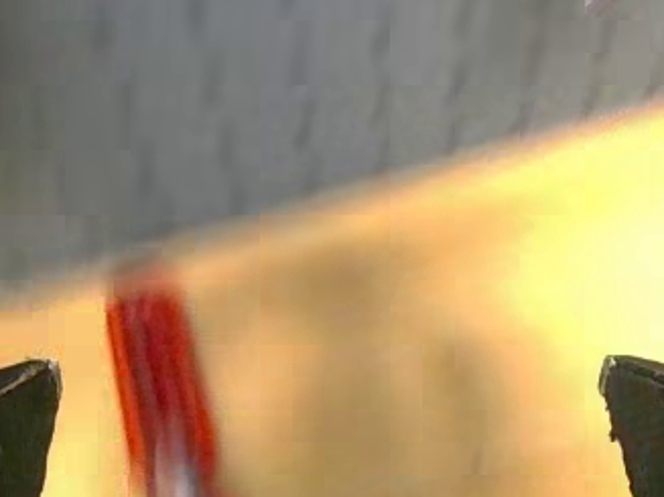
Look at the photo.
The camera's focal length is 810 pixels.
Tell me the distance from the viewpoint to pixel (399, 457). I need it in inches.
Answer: 8.4 in
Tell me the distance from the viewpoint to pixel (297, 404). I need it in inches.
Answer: 8.8 in
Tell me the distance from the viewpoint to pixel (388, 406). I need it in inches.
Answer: 8.8 in
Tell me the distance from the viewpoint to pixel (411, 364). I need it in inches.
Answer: 9.1 in
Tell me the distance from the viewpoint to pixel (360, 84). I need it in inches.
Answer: 9.3 in
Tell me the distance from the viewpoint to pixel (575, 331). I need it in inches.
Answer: 9.3 in
